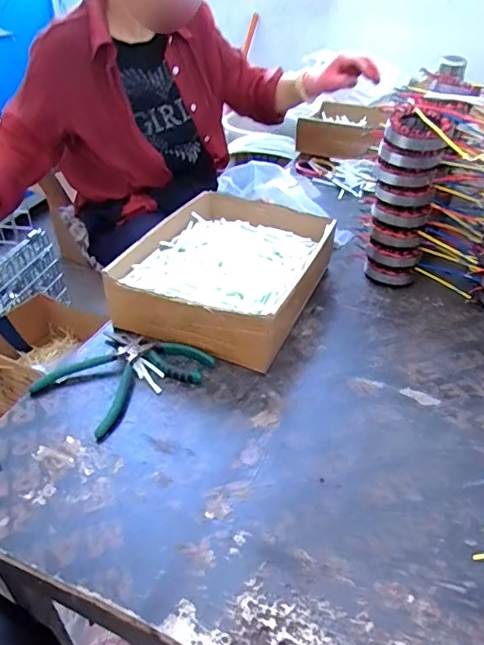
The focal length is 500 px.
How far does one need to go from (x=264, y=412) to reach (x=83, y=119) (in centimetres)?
79.8

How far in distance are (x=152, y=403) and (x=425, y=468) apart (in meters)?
0.310

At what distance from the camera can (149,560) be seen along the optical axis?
1.419 ft

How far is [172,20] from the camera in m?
1.001

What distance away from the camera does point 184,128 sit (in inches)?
42.97

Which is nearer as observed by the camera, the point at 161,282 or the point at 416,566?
the point at 416,566

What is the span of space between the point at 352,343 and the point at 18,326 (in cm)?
88.2

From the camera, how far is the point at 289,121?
155.6 centimetres

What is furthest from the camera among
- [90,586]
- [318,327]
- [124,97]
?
[124,97]

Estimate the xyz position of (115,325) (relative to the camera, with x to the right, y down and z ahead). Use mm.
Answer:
(-177, 4, 693)

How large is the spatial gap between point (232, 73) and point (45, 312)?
735 mm

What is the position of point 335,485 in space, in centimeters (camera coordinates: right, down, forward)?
(9.5, 16.4, 49.9)

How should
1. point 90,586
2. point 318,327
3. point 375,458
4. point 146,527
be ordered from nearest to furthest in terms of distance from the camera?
1. point 90,586
2. point 146,527
3. point 375,458
4. point 318,327

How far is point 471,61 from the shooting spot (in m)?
1.850

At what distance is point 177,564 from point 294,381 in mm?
265

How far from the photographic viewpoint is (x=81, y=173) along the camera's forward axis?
3.731 feet

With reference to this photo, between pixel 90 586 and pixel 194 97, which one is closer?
pixel 90 586

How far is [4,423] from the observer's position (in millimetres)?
548

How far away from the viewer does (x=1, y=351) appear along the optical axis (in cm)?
118.2

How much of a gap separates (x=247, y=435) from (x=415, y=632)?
238 millimetres

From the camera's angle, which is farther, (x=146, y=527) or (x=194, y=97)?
(x=194, y=97)

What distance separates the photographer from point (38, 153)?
105.3 cm

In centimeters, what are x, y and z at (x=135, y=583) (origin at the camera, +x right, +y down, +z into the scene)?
(-9.0, 22.0, 41.8)
